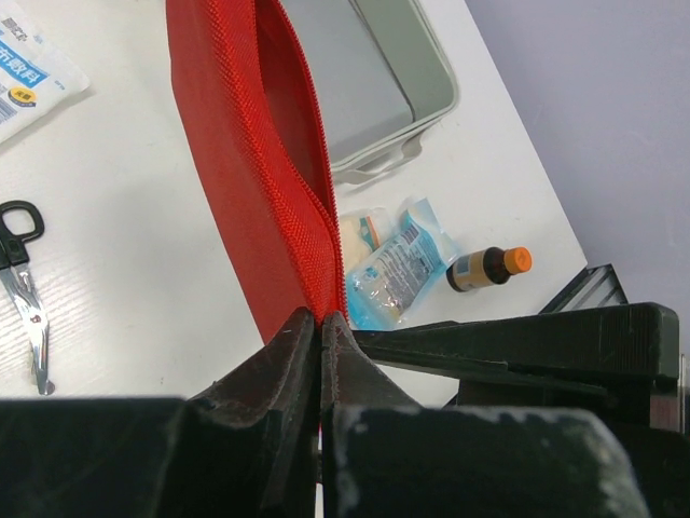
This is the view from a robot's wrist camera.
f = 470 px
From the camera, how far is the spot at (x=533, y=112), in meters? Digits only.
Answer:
0.772
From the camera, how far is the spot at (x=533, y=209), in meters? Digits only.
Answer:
0.715
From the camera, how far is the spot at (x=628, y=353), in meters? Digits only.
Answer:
0.141
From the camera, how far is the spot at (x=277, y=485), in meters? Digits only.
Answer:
0.062
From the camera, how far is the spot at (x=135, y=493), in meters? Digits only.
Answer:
0.029
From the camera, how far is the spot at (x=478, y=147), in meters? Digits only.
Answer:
0.674
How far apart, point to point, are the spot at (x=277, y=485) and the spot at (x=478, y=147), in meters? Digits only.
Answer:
0.671
